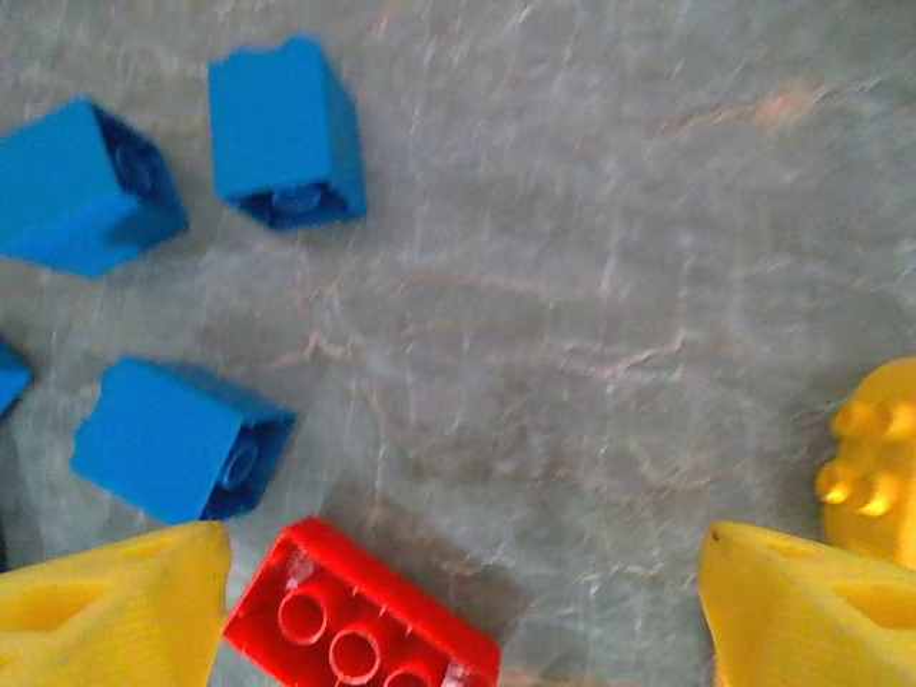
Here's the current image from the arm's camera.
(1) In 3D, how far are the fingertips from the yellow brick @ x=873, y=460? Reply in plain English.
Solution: Distance from the claw tips to the yellow brick @ x=873, y=460 is estimated at 3.9 inches.
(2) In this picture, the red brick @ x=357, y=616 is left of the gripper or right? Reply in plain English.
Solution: In this image, the red brick @ x=357, y=616 sits on the gripper's left.
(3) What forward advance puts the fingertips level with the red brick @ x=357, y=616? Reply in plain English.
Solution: The approach depth from the fingertips to the red brick @ x=357, y=616 is about 1.0 inches.
